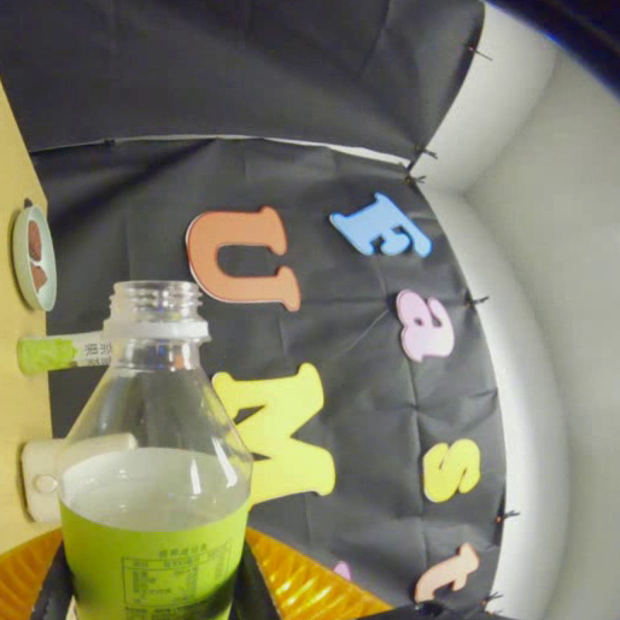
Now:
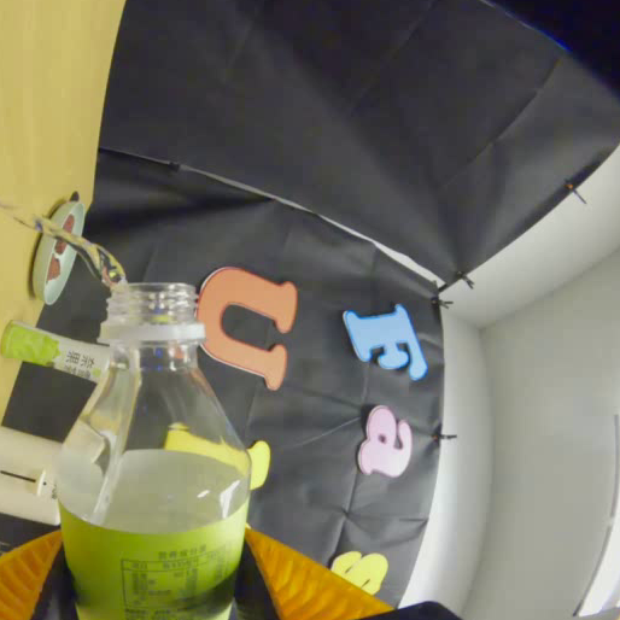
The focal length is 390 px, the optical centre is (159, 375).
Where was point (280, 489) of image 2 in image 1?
[342, 404]
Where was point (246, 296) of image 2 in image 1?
[232, 233]
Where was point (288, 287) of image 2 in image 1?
[268, 212]
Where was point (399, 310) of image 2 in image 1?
[380, 198]
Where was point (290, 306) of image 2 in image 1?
[277, 229]
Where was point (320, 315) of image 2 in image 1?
[309, 226]
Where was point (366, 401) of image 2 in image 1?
[387, 291]
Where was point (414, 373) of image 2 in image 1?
[421, 250]
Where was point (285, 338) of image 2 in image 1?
[285, 259]
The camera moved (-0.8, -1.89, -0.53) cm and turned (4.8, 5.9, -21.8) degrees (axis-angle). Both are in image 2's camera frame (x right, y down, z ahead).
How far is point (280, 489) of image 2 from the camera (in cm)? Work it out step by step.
In image 1: (342, 404)
Lens distortion: too large to triangulate
Estimated depth ≈ 88.8 cm
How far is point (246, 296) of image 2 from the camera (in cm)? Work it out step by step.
In image 1: (232, 233)
Lens distortion: too large to triangulate
Estimated depth ≈ 97.7 cm
